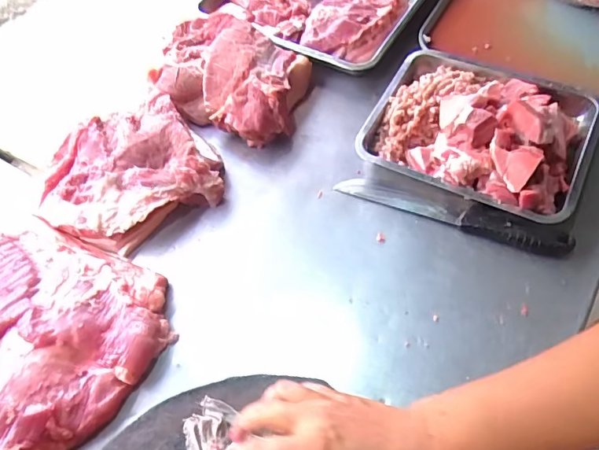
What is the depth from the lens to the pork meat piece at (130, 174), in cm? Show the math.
Opposite edges: (38, 215), (191, 132)
Actual size across the line of sight ≈ 25.8 cm
Size in the image = √((191 − 38)² + (215 − 132)²) = 174 px
Focal length ≈ 480 px
Distance = focal length × actual size ÷ size in the image = 480 × 25.8 ÷ 174 = 71.2 cm
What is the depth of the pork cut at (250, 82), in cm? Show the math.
Opposite edges: (210, 44), (302, 99)
Actual size across the line of sight ≈ 17.7 cm
Size in the image = √((302 − 210)² + (99 − 44)²) = 107 px
Distance = focal length × actual size ÷ size in the image = 480 × 17.7 ÷ 107 = 79.4 cm
